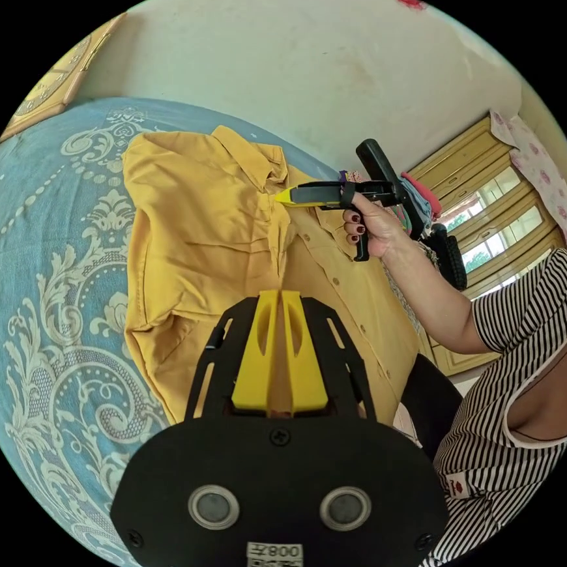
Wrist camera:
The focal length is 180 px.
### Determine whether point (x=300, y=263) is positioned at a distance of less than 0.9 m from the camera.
Yes

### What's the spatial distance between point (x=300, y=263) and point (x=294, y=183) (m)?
0.336 m

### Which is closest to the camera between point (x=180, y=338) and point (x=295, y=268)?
Point (x=180, y=338)

